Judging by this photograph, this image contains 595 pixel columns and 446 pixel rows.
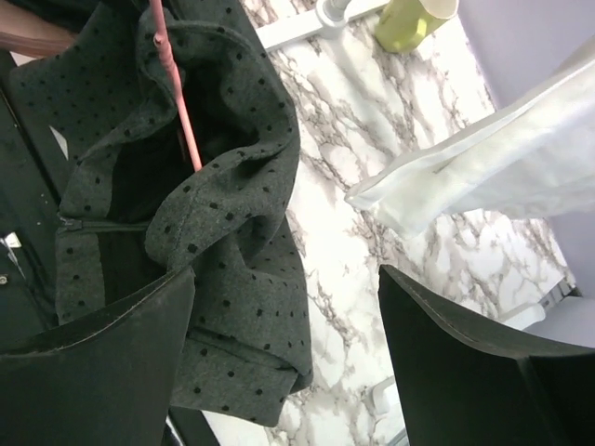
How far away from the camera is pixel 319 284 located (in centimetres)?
51.1

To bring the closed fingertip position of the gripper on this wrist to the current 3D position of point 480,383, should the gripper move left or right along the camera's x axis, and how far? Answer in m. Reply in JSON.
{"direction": "right", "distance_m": 0.038}

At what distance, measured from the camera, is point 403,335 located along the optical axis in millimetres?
112

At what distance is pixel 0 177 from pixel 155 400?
407mm

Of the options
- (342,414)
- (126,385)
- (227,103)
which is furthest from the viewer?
(342,414)

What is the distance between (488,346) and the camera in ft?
0.221

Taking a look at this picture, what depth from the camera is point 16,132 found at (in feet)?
1.302

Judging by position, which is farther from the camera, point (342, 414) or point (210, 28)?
point (342, 414)

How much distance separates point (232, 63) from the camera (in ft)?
0.765

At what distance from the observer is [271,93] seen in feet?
0.807

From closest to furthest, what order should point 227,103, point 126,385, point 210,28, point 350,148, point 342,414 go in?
1. point 126,385
2. point 210,28
3. point 227,103
4. point 342,414
5. point 350,148

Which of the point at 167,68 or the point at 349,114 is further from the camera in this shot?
the point at 349,114

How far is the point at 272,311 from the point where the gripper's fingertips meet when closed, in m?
0.083

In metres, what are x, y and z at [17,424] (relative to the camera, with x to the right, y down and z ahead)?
(-0.046, 0.032, 0.059)

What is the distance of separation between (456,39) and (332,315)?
22.39 inches

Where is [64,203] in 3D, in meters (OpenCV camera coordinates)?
(-0.168, -0.016, 0.257)

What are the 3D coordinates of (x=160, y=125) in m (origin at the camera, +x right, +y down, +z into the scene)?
(-0.095, -0.067, 0.246)

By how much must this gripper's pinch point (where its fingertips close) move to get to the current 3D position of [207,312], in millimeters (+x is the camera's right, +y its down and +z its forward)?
(-47, 31, 60)

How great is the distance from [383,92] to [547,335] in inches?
20.76

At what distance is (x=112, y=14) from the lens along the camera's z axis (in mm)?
295

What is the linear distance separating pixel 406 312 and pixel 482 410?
0.043 meters

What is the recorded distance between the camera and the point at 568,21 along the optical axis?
572 mm

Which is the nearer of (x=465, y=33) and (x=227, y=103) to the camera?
(x=227, y=103)

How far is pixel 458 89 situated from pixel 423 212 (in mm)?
545

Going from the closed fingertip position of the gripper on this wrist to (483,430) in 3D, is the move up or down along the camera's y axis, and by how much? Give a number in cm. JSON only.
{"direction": "down", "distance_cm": 1.9}

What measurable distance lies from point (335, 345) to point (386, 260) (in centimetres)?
14.9

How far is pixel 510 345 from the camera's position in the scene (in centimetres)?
6.7
